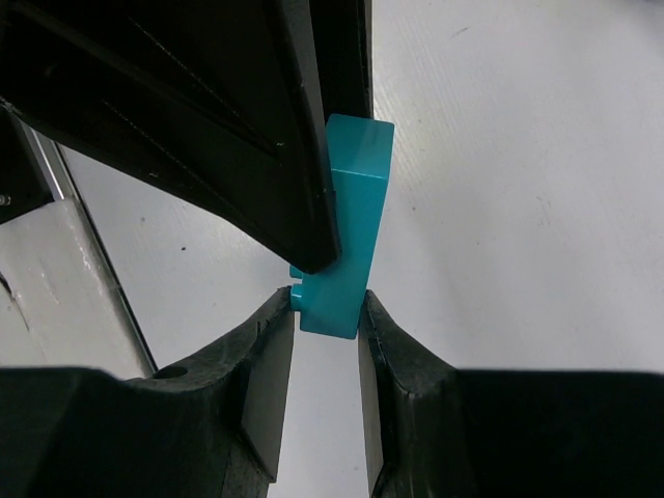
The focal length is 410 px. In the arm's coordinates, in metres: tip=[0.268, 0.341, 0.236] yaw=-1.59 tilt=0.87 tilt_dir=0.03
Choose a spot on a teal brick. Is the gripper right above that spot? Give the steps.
Teal brick: pixel (358, 208)
Going straight down, the gripper lands at: (325, 297)
Error right in the picture: about 0.012 m
Error up in the picture: about 0.028 m
Picture right, in the arm's axes = (cos(yaw), sin(yaw)) = (cos(-1.59), sin(-1.59)) = (-0.019, -1.000)
Picture up, in the arm's axes = (-sin(yaw), cos(yaw)) = (1.000, -0.019)
Move = error right * picture right + error up * picture up = 0.012 * (-0.019, -1.000) + 0.028 * (1.000, -0.019) = (0.028, -0.013) m
Target = tip + move = (0.268, 0.341) + (0.028, -0.013) = (0.296, 0.328) m
Length of the move = sqrt(0.028^2 + (-0.013)^2) = 0.031 m
Lined up (within 0.02 m)? 0.031 >= 0.02, so no
